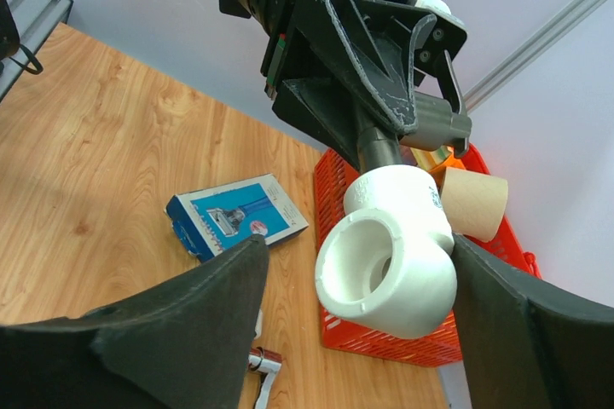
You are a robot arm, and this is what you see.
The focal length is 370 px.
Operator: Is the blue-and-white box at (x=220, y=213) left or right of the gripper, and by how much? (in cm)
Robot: 18.3 centimetres to the left.
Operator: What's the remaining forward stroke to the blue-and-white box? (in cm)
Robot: 23.0 centimetres.
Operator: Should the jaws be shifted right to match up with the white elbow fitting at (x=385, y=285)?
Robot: Yes.
